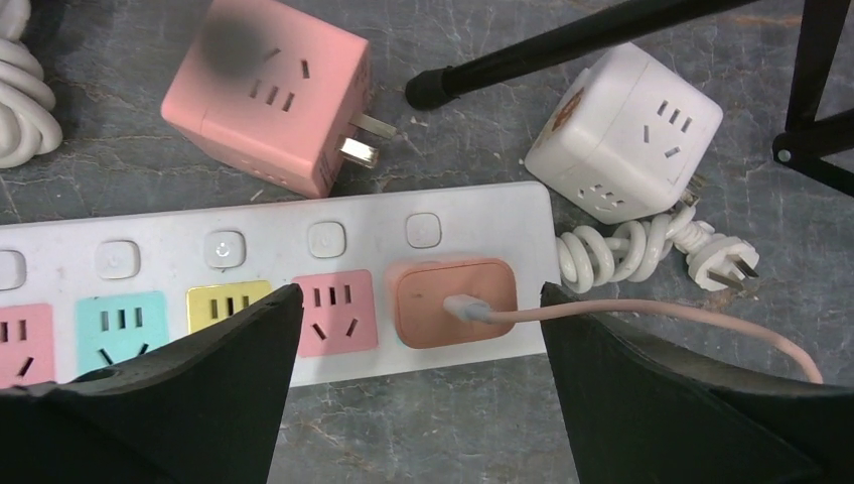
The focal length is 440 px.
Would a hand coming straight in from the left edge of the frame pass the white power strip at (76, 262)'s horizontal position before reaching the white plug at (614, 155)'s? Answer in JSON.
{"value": "yes"}
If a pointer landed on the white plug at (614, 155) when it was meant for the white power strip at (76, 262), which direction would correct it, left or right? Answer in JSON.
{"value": "left"}
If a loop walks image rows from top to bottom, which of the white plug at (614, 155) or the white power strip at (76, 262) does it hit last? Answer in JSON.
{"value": "the white power strip"}
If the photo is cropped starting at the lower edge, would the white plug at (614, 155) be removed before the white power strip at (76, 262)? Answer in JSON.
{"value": "no"}
